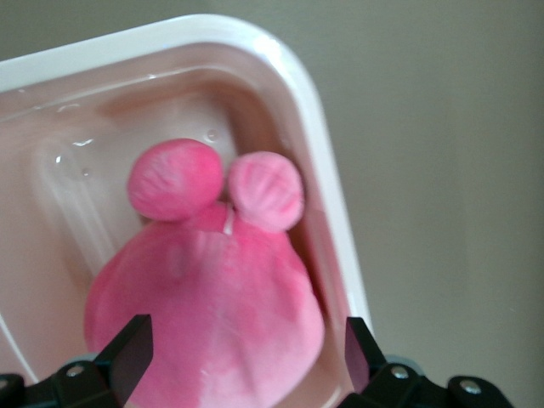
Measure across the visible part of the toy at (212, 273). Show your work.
Real span ≈ 13.8 cm
Endpoints: (100, 273), (306, 273)
Span in pixels = 306 - 100 = 206 px
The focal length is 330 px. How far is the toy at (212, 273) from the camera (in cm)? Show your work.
Distance from the camera = focal length · real span / span in pixels = 330 · 13.8 / 206 = 22.1 cm
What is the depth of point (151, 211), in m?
0.21
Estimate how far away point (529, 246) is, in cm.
41.1
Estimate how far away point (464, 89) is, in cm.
34.0
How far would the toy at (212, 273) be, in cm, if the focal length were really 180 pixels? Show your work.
Distance from the camera = focal length · real span / span in pixels = 180 · 13.8 / 206 = 12.1 cm
